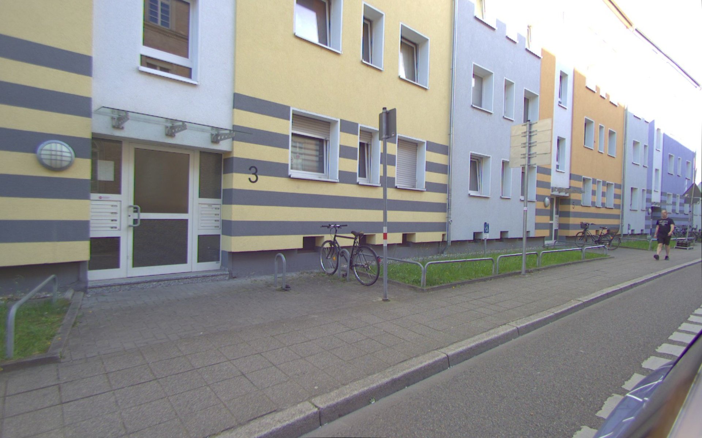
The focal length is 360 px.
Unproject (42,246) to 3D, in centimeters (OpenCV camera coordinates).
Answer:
(-403, 41, 482)

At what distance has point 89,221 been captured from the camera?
17.0ft

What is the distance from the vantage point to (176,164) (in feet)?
25.7

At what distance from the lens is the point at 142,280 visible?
224 inches

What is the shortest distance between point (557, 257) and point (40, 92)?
12177 mm

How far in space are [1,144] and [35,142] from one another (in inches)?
13.0

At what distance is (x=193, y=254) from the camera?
21.4 ft

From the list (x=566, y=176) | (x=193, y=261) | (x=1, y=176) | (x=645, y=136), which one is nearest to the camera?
(x=1, y=176)

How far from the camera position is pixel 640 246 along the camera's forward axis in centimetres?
1658

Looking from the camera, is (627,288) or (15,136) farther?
(627,288)

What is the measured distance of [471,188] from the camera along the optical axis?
12.3 metres

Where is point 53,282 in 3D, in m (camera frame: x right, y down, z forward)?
(-3.95, 0.88, 4.89)

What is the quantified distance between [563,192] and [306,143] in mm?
13188

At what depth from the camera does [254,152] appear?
6.77 metres

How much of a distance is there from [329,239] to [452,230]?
15.8 ft

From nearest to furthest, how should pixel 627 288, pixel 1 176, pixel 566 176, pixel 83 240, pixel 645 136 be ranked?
pixel 1 176 < pixel 83 240 < pixel 627 288 < pixel 566 176 < pixel 645 136

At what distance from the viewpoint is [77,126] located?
5.01 meters

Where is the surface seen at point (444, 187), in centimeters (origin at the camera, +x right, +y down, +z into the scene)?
(293, -79, 1082)

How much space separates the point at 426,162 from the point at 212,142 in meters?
6.01

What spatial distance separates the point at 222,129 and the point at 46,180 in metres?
2.60

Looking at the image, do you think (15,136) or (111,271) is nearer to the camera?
(15,136)

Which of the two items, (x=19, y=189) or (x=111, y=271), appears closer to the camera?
(x=19, y=189)

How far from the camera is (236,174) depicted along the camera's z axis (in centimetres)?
654
